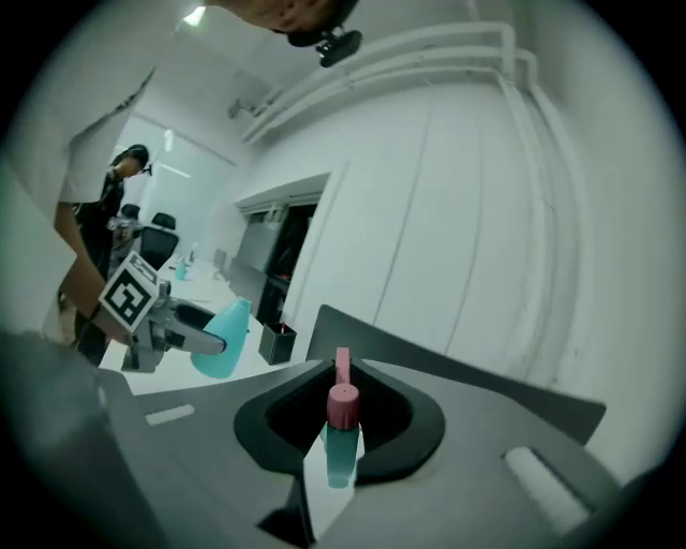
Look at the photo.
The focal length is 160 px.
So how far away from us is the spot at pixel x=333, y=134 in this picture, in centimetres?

103.9 centimetres.

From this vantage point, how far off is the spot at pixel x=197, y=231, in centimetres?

178.5 centimetres.

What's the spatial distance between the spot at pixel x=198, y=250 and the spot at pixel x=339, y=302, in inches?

94.7 inches.

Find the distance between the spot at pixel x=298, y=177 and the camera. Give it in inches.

45.9 inches.

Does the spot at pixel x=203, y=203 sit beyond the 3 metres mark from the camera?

No.

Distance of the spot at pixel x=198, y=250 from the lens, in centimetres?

185.6 centimetres.

